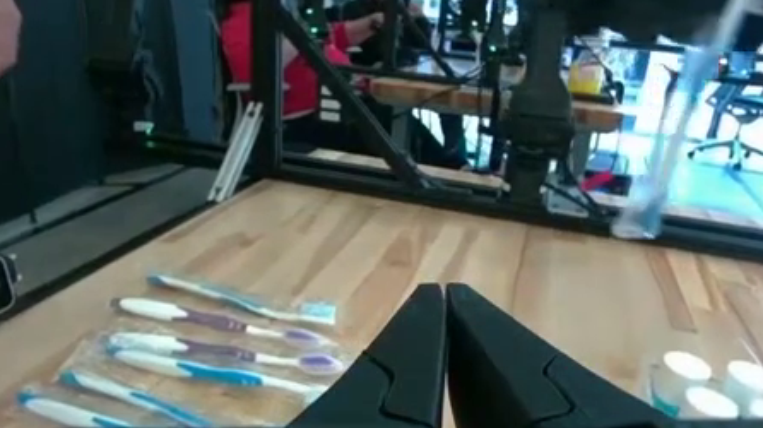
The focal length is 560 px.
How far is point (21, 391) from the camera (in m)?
0.35
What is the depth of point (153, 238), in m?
0.58
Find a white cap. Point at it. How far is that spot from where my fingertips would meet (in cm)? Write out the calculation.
Where the fingertips would meet: at (454, 313), depth ≈ 10.9 cm
White cap: at (705, 404), depth ≈ 25.5 cm
Forward = object depth − fingertip depth = 25.5 − 10.9 = 14.6 cm
Right of the fingertips ≈ 13.0 cm
Down from the fingertips ≈ 6.8 cm
Distance = √(forward² + right² + down²) = √(14.6² + 13.0² + 6.8²) = 20.7 cm
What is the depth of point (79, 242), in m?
0.56
